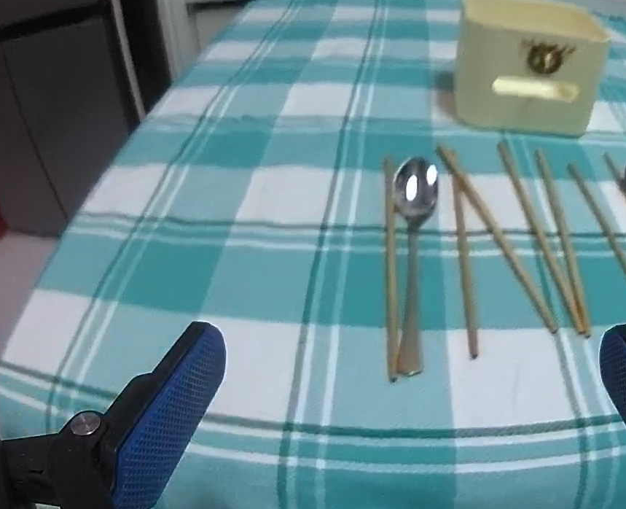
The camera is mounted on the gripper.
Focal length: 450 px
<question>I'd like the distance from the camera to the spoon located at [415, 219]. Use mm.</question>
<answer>367 mm</answer>
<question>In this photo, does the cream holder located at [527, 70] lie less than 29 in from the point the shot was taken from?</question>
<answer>Yes</answer>
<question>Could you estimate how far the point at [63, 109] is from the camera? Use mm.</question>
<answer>1067 mm</answer>
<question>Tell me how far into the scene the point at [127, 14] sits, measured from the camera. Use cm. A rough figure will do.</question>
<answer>84 cm</answer>
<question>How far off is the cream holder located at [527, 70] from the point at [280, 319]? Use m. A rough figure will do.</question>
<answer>0.34 m</answer>
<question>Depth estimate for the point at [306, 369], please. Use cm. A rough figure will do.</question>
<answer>28 cm</answer>
